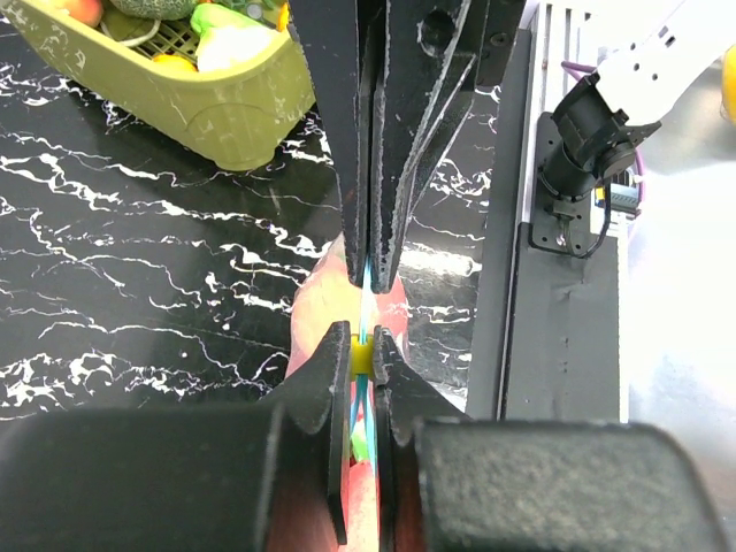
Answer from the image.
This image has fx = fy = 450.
is the spot at pixel 416,340 further away than 79 cm from cam
(A) Yes (B) No

(B) No

I'd like to know which is nearer the camera: the spot at pixel 347,205 or the spot at pixel 581,119.
(A) the spot at pixel 347,205 (B) the spot at pixel 581,119

(A) the spot at pixel 347,205

Which is nearer in depth, the spot at pixel 642,28 or the spot at pixel 534,236?
(A) the spot at pixel 534,236 (B) the spot at pixel 642,28

(A) the spot at pixel 534,236

Depth to the spot at pixel 422,230, please.
(A) 5.8 cm (B) 52.1 cm (C) 25.1 cm (D) 12.1 cm

(B) 52.1 cm

I want to know how far the spot at pixel 69,96 is from the camera.
(A) 55.0 cm (B) 118.1 cm (C) 80.6 cm

(A) 55.0 cm

Please determine how far apart the spot at pixel 422,230 and the spot at pixel 416,340 are.
(A) 13.1 cm (B) 23.3 cm (C) 7.4 cm

(A) 13.1 cm

